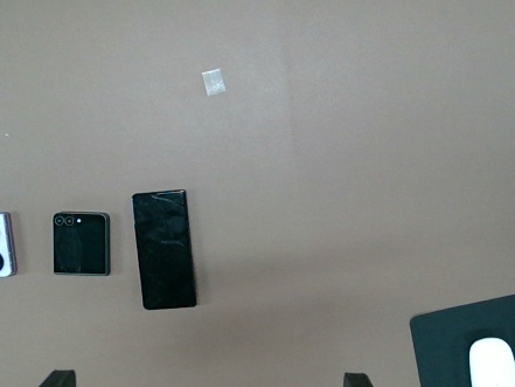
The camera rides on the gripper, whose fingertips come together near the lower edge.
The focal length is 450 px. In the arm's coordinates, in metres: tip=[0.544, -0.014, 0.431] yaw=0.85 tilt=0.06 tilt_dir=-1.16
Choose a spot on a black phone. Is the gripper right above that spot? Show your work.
Black phone: at (161, 215)
Where the gripper would land: (240, 212)
Offset right in the picture: about -0.102 m
Offset up in the picture: about 0.000 m
Picture right, in the arm's axes = (cos(yaw), sin(yaw)) = (cos(0.85), sin(0.85)) = (0.660, 0.751)
Picture up, in the arm's axes = (-sin(yaw), cos(yaw)) = (-0.751, 0.660)
Move = offset right * picture right + offset up * picture up = -0.102 * (0.660, 0.751) + 0.000 * (-0.751, 0.660) = (-0.067, -0.077) m
Target = tip + move = (0.544, -0.014) + (-0.067, -0.077) = (0.477, -0.091) m
Length of the move = sqrt((-0.067)^2 + (-0.077)^2) = 0.102 m
Lined up (within 0.02 m)? 0.102 >= 0.02, so no
